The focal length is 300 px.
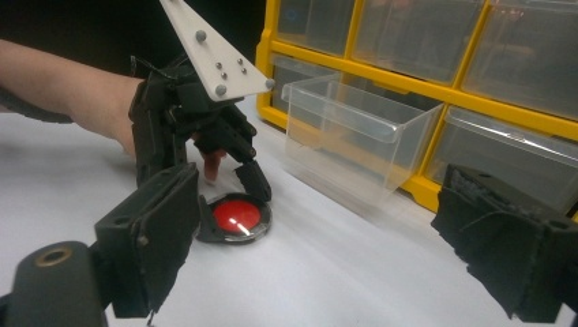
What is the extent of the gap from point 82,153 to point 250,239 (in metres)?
0.23

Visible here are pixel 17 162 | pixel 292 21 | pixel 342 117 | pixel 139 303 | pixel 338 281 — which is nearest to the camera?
pixel 139 303

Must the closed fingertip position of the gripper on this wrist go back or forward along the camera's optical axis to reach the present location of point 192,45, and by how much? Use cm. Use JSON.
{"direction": "forward", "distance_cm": 7.5}

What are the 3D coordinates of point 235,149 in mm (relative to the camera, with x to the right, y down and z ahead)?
(-48, -12, 269)

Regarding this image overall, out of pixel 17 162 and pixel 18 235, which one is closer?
pixel 18 235

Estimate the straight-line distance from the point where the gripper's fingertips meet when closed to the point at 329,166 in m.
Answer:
0.17

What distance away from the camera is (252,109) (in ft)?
1.66

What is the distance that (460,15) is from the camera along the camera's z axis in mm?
253

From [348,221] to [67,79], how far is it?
0.913 ft

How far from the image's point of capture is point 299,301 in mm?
198

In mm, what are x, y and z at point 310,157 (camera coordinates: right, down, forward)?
(22, -6, 296)

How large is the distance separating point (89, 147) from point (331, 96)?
0.28m

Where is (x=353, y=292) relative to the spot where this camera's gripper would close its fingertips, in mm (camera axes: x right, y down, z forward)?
(37, 85, 97)

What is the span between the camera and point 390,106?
0.29 meters

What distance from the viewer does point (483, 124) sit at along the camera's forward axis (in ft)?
0.84

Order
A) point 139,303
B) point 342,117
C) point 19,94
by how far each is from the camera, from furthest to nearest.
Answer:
point 19,94
point 342,117
point 139,303

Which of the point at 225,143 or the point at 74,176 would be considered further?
the point at 74,176

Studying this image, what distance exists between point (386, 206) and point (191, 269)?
197 mm

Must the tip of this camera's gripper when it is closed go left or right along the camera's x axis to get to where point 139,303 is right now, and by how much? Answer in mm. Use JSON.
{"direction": "left", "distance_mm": 43}

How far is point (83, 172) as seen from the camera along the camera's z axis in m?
0.30

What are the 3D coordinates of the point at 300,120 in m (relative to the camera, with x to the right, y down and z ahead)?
(0.012, -0.041, 0.285)

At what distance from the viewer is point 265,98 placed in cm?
44.4

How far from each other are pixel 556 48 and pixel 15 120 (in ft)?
1.87

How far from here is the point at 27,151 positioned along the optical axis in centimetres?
31.7

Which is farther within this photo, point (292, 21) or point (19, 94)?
point (292, 21)

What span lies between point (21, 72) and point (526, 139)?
0.43m

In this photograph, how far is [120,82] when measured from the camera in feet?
0.83
